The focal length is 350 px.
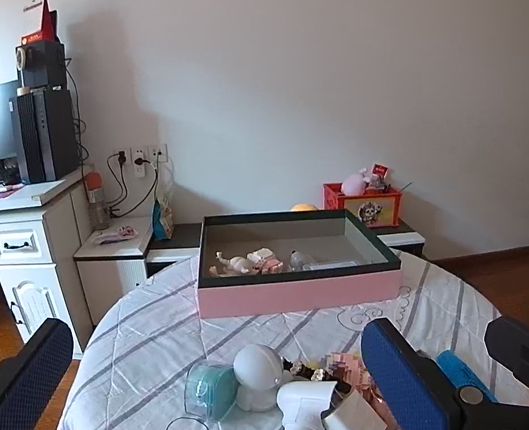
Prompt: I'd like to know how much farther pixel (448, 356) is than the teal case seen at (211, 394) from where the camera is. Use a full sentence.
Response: The depth of pixel (448, 356) exceeds that of the teal case seen at (211, 394) by 61 millimeters.

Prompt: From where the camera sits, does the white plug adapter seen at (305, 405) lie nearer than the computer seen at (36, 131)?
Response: yes

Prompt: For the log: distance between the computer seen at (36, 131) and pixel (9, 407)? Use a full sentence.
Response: Between the computer seen at (36, 131) and pixel (9, 407), the distance is 1384 millimeters.

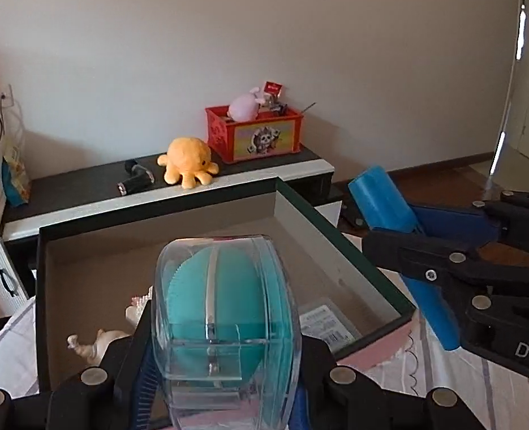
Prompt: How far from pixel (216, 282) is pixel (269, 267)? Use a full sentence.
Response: Going straight from pixel (269, 267) to pixel (216, 282) covers 15 millimeters.

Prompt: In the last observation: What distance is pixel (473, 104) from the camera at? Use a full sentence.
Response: The distance between the lens and pixel (473, 104) is 2281 millimeters.

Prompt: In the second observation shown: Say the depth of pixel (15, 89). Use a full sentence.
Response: The distance between the camera and pixel (15, 89) comes out to 940 millimeters.

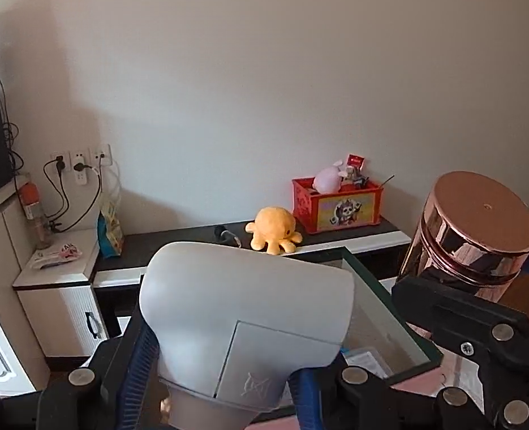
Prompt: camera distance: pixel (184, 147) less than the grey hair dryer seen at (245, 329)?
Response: no

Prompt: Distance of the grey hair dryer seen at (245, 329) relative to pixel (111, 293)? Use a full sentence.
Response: A string stretched from pixel (111, 293) to the grey hair dryer seen at (245, 329) would measure 1160 millimeters.

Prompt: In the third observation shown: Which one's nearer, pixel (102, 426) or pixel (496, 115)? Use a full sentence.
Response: Depth-wise, of pixel (102, 426) and pixel (496, 115), the nearer is pixel (102, 426).

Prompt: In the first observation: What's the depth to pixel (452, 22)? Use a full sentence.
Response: Seen from the camera, pixel (452, 22) lies at a depth of 1536 millimeters.

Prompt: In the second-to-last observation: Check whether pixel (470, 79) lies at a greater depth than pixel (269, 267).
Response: yes

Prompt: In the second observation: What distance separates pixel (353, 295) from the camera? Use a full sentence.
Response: Pixel (353, 295) has a depth from the camera of 323 millimeters.

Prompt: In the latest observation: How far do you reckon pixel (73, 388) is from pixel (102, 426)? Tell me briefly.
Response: Straight-line distance, pixel (73, 388) to pixel (102, 426): 12 millimeters.

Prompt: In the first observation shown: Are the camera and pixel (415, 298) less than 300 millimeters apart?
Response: no

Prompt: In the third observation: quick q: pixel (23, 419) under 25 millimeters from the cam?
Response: no

